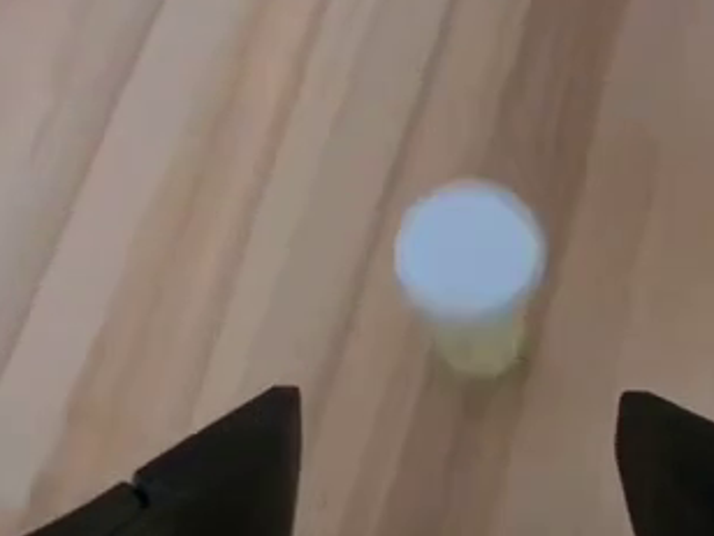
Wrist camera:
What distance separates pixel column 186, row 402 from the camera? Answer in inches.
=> It's 7.9 inches away.
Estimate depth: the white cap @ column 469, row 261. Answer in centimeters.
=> I'd say 13.8 centimeters.
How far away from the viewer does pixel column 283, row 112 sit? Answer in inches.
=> Approximately 9.1 inches.
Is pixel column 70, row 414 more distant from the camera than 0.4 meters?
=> no
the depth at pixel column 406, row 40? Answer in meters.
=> I'd estimate 0.232 meters.
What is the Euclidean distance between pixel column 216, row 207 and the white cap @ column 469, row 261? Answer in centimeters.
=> approx 10.5 centimeters
